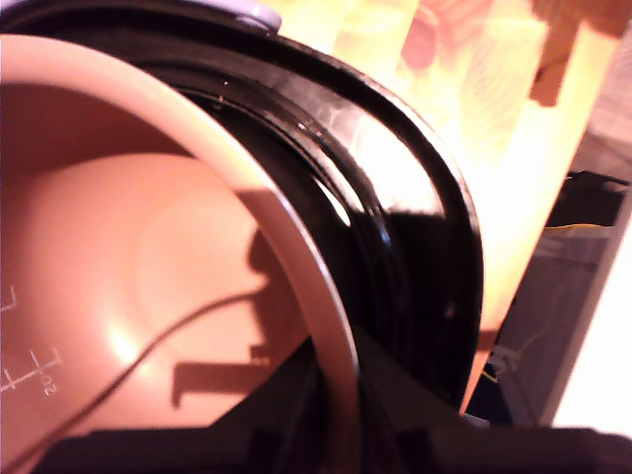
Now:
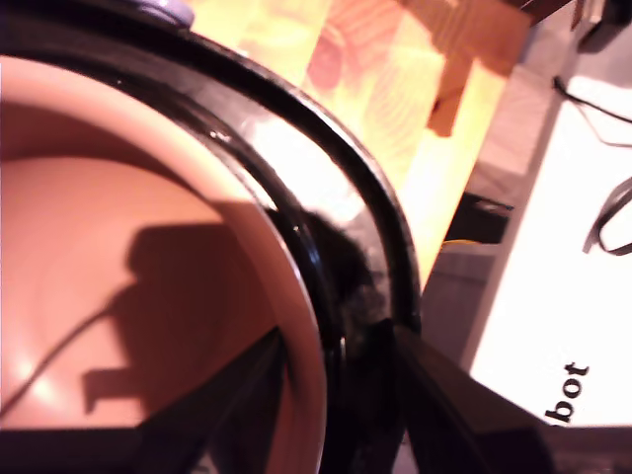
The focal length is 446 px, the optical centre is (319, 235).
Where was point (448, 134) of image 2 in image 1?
[553, 103]
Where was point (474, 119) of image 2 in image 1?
[582, 86]
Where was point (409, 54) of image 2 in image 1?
[507, 25]
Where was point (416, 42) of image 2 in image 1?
[514, 13]
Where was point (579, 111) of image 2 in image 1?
out of view
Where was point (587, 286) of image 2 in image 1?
out of view
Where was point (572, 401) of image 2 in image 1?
out of view
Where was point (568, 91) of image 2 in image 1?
out of view
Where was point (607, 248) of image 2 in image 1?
out of view
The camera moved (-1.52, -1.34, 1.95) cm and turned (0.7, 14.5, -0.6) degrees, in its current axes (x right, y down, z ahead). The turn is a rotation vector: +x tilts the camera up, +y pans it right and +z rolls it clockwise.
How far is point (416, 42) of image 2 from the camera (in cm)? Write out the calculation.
Match in image 1: (514, 13)
Lens distortion: small
Corrected for the turn = (514, 13) rotated by (-0.7, -14.5, 0.6) degrees = (392, 37)
Parallax in x = 392 - 416 = -24 px
Pixels from centre = 392 - 319 = 73 px
Depth = (focal length · move right - pixels from centre · move ahead) / parallax = (446 · (-1.52) - 73 · 1.95) / (-24) = (-677.92 - 142.35) / (-24) = -820.27 / (-24) = 34.2 cm
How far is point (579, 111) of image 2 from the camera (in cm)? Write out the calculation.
Match in image 1: out of view, so can't triangulate
Depth ≈ 33.9 cm
